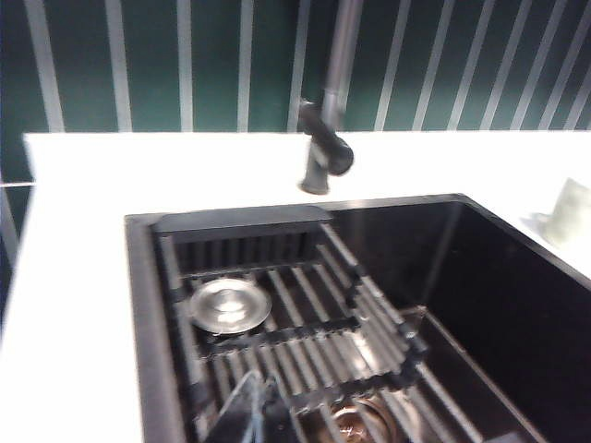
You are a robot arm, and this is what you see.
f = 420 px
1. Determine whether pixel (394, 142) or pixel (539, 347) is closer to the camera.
pixel (539, 347)
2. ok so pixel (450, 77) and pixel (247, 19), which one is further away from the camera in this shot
pixel (450, 77)
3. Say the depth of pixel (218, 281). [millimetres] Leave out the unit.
486
